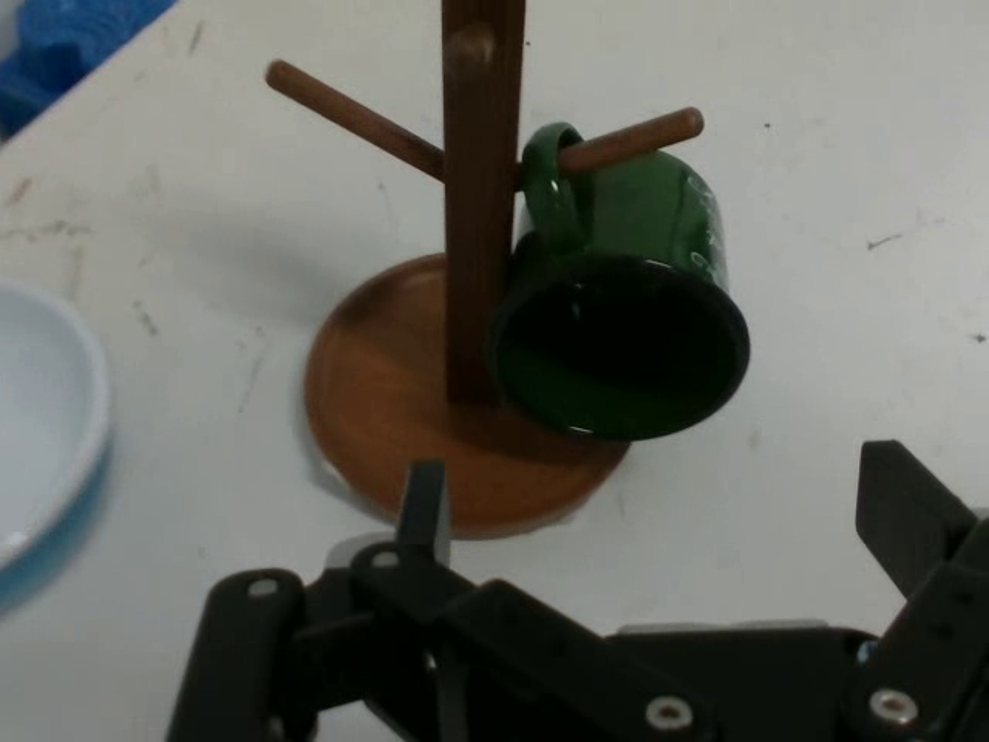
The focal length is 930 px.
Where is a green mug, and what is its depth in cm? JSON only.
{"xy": [620, 336], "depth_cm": 36.6}
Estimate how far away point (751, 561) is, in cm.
37.7
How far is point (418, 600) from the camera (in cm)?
12.7
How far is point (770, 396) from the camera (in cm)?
43.0
